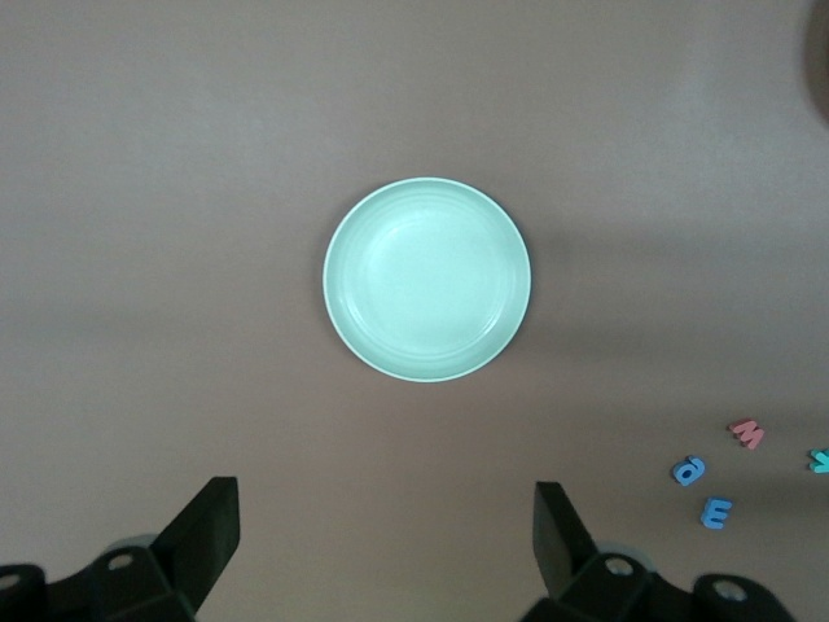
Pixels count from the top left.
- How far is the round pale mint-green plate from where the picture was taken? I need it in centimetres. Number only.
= 50.2
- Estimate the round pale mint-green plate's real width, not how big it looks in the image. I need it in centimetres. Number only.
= 19.9
